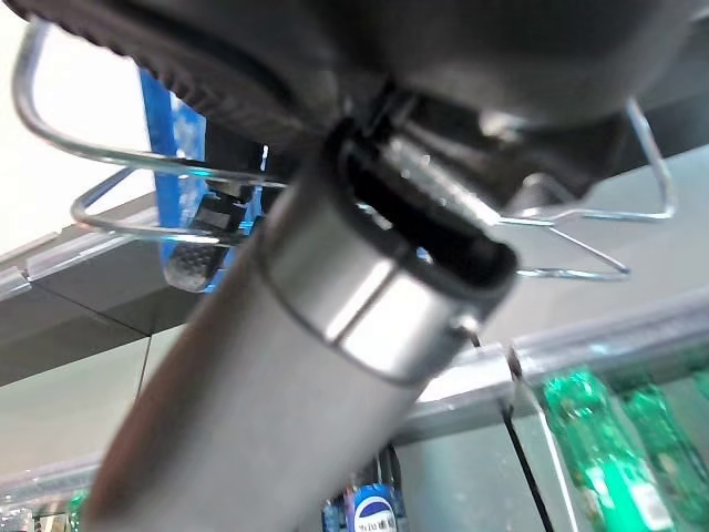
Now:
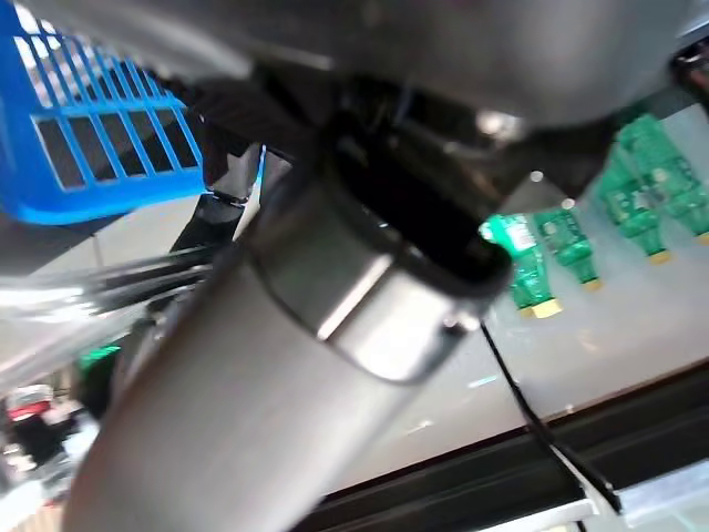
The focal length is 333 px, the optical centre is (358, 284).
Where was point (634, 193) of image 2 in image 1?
out of view
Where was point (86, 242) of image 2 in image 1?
[137, 344]
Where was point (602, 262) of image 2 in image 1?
out of view
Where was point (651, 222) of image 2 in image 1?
out of view
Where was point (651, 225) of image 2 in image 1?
out of view
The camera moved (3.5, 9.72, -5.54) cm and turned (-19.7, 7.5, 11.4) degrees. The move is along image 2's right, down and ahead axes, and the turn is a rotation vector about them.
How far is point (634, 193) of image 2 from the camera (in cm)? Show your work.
Match in image 1: out of view, so can't triangulate
Depth by eye ≈ 51.2 cm
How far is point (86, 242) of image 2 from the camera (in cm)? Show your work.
Match in image 1: (137, 344)
Lens distortion: small
Corrected for the turn = (137, 344) rotated by (19.7, -7.5, -11.4) degrees = (82, 280)
Shift in y = 280 − 242 = 38 px
Pixels from centre = 280 − 284 = -4 px
Depth = (focal length × move down − pixels from centre × move ahead) ÷ shift = (333 × 9.72 − (-4) × (-5.54)) ÷ 38 = (3236.76 − 22.16) ÷ 38 = 3214.6 ÷ 38 = 84.6 cm
